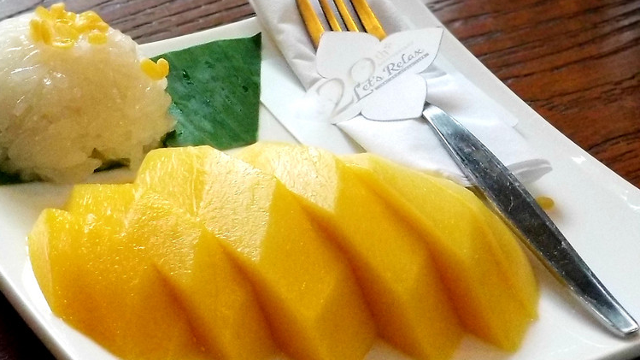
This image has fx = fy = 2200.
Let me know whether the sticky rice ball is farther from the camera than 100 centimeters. nope
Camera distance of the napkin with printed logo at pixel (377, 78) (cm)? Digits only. 69.8
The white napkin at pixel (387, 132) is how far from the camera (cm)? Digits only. 67.4
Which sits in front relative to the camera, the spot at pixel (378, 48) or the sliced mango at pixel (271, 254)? sliced mango at pixel (271, 254)
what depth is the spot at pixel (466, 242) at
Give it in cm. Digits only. 60.1
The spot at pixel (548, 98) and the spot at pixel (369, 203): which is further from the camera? spot at pixel (548, 98)
